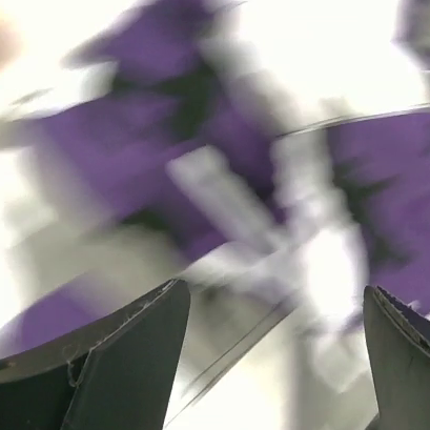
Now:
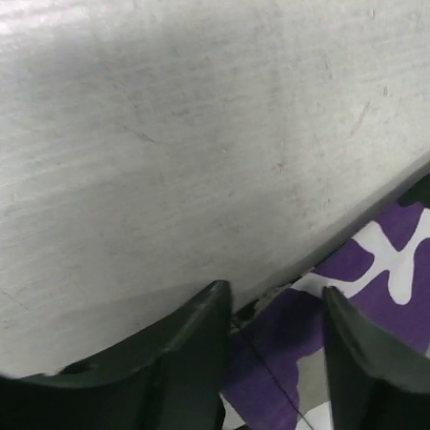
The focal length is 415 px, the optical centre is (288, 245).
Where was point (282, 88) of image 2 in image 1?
out of view
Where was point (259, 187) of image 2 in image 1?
out of view
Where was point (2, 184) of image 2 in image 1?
out of view
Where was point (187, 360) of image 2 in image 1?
on the gripper
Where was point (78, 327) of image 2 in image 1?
out of view
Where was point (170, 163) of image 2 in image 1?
out of view
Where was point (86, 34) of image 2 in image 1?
out of view
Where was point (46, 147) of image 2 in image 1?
out of view
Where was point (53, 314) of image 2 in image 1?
out of view
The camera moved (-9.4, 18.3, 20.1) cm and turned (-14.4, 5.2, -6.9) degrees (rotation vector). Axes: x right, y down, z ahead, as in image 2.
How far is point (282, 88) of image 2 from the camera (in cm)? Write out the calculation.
Match in image 1: out of view, so can't triangulate
Estimated depth ≈ 13.4 cm
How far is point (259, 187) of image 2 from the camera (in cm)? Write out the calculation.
Match in image 1: out of view, so can't triangulate
Estimated depth ≈ 14.3 cm
